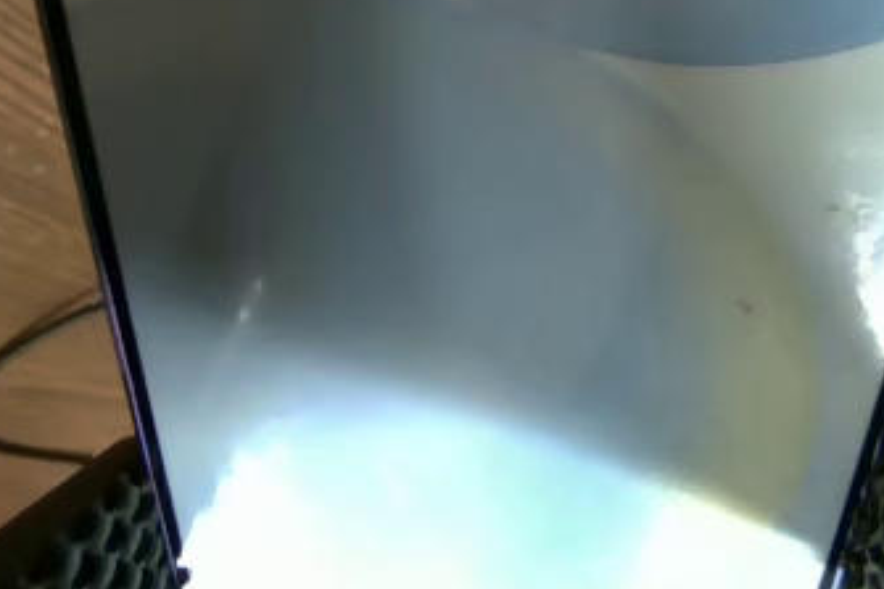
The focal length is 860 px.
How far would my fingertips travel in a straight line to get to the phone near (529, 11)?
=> 55 millimeters
